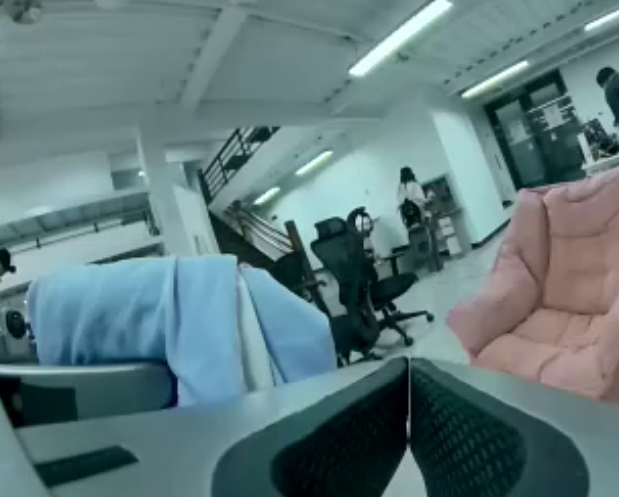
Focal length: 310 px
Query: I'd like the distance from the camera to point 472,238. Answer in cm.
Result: 402.1 centimetres
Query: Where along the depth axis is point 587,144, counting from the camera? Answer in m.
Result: 2.001 metres
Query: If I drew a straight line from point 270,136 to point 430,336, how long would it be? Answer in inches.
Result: 170.1 inches
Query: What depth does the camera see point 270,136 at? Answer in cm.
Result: 525.0 centimetres
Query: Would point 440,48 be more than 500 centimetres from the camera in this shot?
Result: no
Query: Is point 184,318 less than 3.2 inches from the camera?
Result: no
